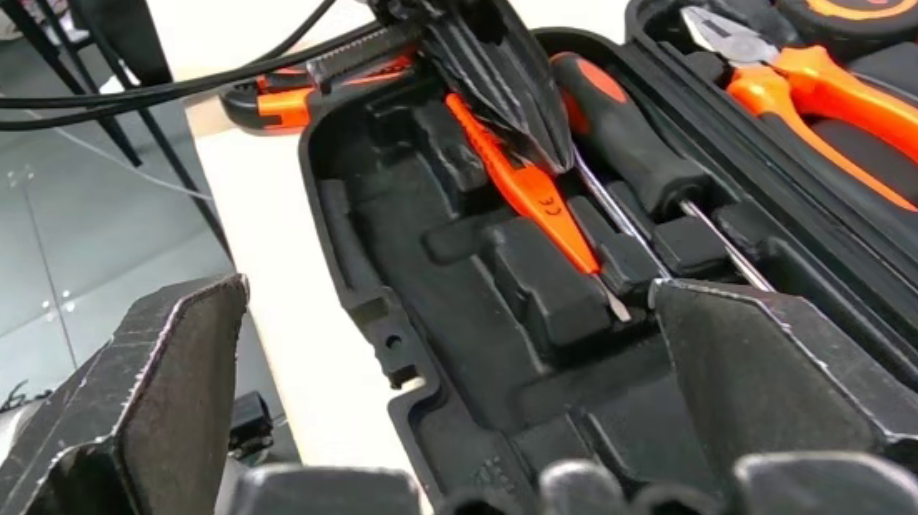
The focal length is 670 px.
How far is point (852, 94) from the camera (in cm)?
23.5
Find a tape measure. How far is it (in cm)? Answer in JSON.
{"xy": [853, 4], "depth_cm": 26.5}
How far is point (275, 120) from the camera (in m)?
0.30
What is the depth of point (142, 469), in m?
0.06
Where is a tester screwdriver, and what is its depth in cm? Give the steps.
Position in the image: (608, 125)
Edges: (638, 197), (681, 155)
Span in the image = √((681 − 638)² + (197 − 155)²) = 60 px
Real span ≈ 2.2 cm
Depth = focal length × real span / span in the image = 670 × 2.2 / 60 = 24.6 cm
